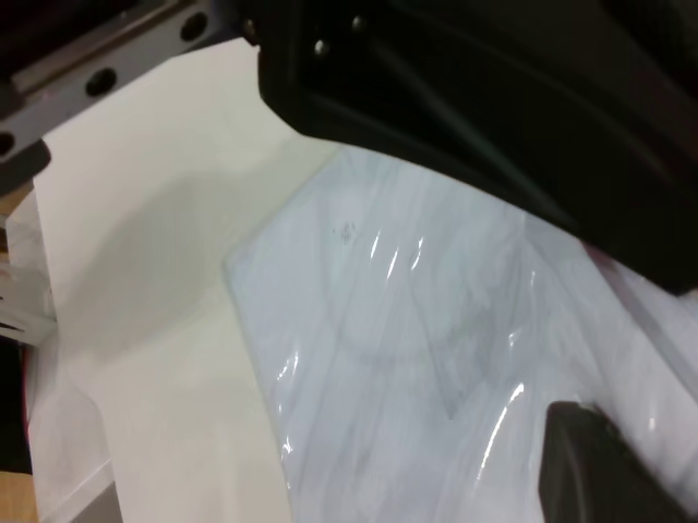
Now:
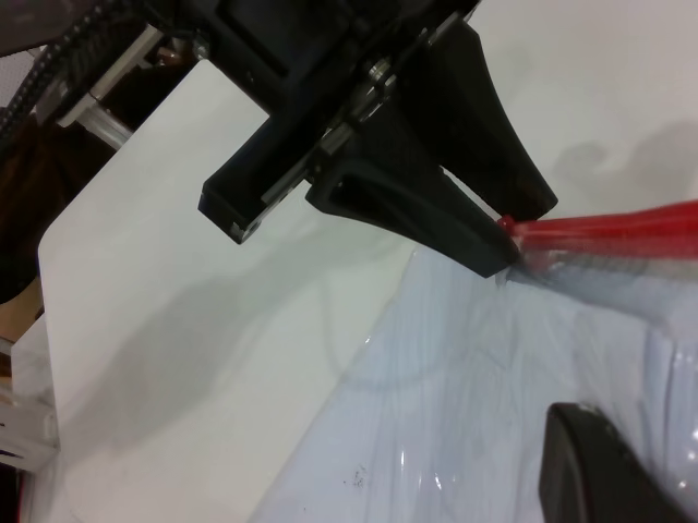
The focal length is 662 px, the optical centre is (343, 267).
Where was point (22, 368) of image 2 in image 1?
[17, 242]
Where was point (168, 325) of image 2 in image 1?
[167, 187]
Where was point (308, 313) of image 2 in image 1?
[326, 171]
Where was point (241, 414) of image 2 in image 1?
[252, 283]
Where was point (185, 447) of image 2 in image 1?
[191, 317]
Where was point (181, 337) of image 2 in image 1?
[182, 200]
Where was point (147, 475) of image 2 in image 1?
[151, 346]
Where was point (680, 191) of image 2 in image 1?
out of view
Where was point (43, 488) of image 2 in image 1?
[46, 361]
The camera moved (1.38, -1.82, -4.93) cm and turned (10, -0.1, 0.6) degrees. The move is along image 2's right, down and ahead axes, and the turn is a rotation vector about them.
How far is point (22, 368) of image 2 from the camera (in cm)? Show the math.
Match in image 1: (17, 242)
Lens distortion: small
Without the rotation = (17, 242) rotated by (-10, 0.1, -0.6) degrees = (16, 362)
Disparity in x = 16 - 22 = -6 px, too small to triangulate
Estimated depth ~ 136.3 cm
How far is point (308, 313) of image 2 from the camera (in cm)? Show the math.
Match in image 1: (326, 171)
Lens distortion: small
Without the rotation = (326, 171) rotated by (-10, 0.1, -0.6) degrees = (327, 287)
Disparity in y = 287 - 313 = -26 px
Pixels from centre = 287 - 267 = 20 px
Depth = (focal length * move down - pixels from centre * move ahead) / disparity = (662 * (-1.82) - 20 * (-4.93)) / (-26) = (-1204.84 - (-98.6)) / (-26) = -1106.24 / (-26) = 42.5 cm
